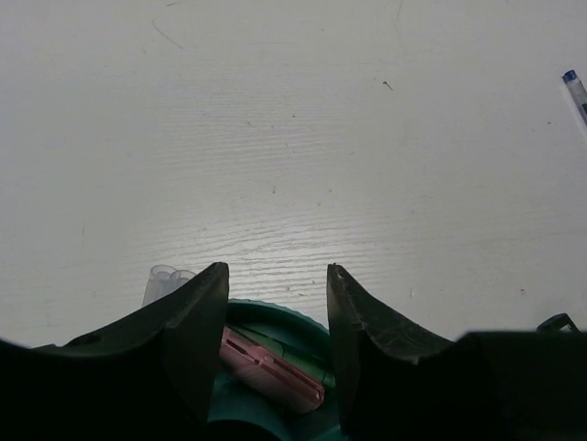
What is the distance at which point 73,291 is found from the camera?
249 mm

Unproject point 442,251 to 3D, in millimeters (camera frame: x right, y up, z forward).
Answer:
(114, -24, 291)

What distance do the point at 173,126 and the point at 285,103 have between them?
0.09 metres

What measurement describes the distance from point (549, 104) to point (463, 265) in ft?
0.60

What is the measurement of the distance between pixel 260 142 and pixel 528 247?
9.00 inches

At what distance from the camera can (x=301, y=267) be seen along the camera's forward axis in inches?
10.79

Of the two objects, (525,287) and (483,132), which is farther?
(483,132)

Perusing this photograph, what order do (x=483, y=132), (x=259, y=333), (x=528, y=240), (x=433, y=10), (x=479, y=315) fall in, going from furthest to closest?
1. (x=433, y=10)
2. (x=483, y=132)
3. (x=528, y=240)
4. (x=479, y=315)
5. (x=259, y=333)

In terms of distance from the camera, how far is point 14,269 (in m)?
0.25

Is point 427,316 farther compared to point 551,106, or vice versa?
point 551,106

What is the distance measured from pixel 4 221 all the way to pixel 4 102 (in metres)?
0.10

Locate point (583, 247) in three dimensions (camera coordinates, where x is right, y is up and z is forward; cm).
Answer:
(23.6, -2.2, 30.8)

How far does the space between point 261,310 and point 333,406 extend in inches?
2.14

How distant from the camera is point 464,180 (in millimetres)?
312

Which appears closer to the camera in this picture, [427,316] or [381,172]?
[427,316]

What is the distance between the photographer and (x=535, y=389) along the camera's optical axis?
31mm

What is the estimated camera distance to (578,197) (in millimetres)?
321

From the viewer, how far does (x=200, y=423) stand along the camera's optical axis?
10.8 centimetres

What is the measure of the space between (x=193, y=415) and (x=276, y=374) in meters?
0.07

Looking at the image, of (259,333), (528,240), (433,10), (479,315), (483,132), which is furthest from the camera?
(433,10)

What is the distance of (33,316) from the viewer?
0.24 metres

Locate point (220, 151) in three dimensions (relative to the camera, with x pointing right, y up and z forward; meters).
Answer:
(-0.056, 0.053, 0.294)

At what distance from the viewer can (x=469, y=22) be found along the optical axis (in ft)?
1.20
